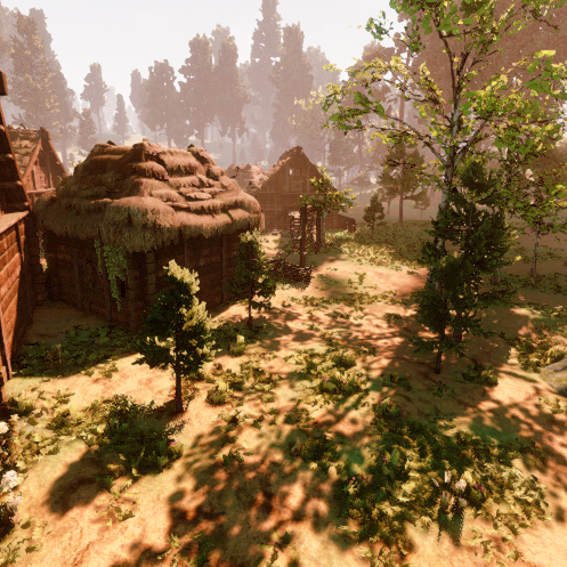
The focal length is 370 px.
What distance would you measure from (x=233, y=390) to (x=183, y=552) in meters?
4.29

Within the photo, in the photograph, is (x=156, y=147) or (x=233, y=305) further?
(x=233, y=305)

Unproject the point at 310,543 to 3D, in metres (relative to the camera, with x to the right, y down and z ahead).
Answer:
(0.46, 4.13, 6.12)

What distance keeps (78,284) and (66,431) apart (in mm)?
8014

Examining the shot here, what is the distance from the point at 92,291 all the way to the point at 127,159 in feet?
17.3

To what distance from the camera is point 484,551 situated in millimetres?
5877

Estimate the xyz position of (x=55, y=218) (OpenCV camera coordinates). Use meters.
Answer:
(-8.29, -2.42, 13.62)

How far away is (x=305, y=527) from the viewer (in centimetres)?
638

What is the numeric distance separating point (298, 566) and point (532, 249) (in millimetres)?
26421

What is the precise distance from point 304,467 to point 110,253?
972cm

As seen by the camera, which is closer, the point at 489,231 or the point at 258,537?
the point at 258,537

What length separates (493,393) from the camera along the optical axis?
9.98 m

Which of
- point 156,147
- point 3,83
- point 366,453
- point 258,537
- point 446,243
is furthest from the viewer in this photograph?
point 446,243

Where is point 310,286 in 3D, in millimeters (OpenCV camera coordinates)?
(1495, 125, 19333)

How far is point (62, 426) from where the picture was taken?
28.3ft

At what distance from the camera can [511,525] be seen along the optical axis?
20.4 feet

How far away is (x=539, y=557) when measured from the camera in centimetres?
576

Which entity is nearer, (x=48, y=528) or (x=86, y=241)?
(x=48, y=528)

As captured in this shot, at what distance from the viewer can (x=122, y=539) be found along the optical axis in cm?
626

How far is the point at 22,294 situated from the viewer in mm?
12673

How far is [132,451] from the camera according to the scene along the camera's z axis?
798 centimetres

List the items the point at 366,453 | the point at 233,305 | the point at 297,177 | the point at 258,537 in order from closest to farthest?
the point at 258,537
the point at 366,453
the point at 233,305
the point at 297,177

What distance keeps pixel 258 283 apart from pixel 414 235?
20128mm
